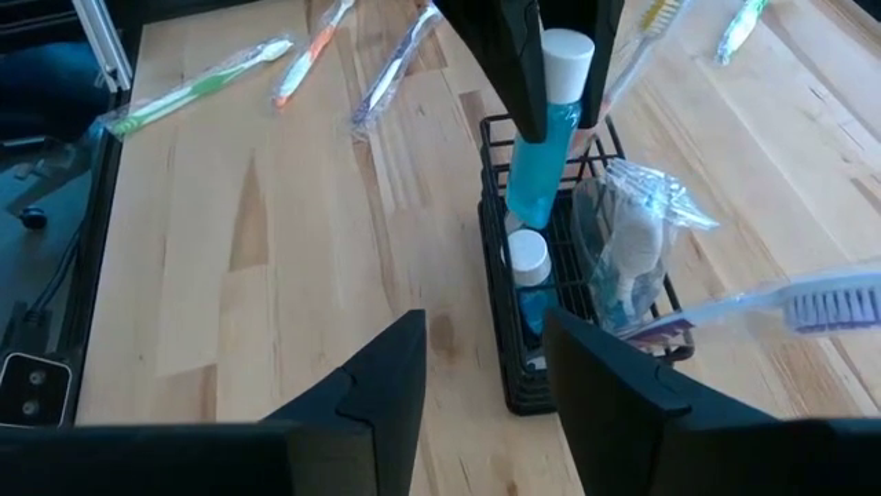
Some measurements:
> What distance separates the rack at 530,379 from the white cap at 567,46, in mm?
roughly 171 mm
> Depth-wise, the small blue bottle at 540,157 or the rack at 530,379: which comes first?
the small blue bottle
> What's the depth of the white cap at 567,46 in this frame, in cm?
roughly 16.3 cm
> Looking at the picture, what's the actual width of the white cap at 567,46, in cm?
roughly 1.7 cm
